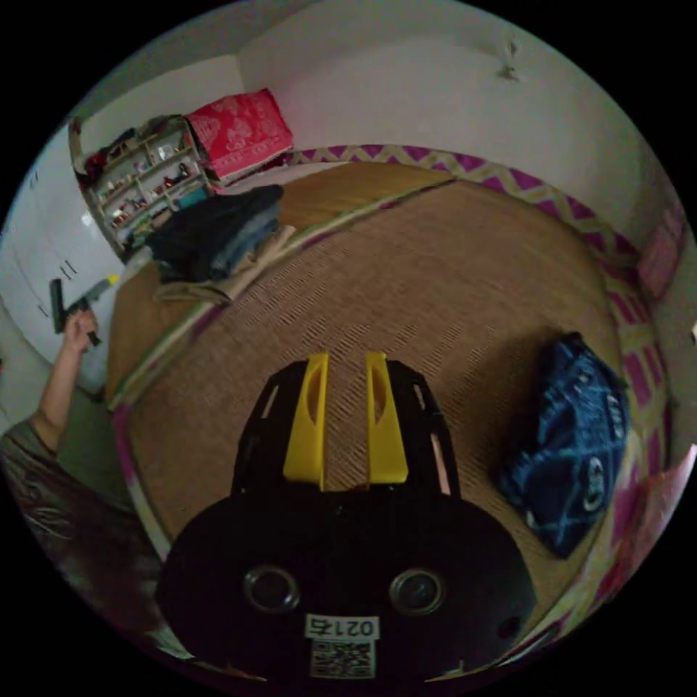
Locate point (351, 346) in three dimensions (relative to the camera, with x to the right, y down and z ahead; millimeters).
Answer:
(2, -14, 332)

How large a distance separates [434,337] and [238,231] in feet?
1.719

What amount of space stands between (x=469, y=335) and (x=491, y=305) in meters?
0.108

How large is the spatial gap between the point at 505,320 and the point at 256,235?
650 mm

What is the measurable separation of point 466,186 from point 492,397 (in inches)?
51.04

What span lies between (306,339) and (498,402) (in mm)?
323

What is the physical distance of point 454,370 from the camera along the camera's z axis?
0.290 m

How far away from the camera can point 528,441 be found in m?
0.197

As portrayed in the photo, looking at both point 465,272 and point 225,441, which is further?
point 465,272

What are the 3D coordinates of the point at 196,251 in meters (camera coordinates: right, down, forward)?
(-0.395, -0.267, 0.406)

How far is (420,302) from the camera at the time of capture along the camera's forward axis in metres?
0.371

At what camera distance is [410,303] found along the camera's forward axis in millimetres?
371

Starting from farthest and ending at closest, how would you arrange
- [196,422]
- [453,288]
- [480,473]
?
[453,288], [196,422], [480,473]

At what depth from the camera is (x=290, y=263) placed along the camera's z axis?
487mm

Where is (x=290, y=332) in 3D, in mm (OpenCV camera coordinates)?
(-106, -40, 361)

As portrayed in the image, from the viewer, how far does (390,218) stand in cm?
59.0

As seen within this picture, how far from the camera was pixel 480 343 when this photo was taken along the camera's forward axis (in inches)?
12.21

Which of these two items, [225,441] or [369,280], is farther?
[369,280]

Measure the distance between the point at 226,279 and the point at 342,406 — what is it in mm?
434

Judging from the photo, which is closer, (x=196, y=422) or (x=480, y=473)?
(x=480, y=473)

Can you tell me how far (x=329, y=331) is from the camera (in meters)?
0.354

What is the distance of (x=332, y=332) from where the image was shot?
0.352 metres

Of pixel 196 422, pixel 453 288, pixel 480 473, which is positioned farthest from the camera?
pixel 453 288
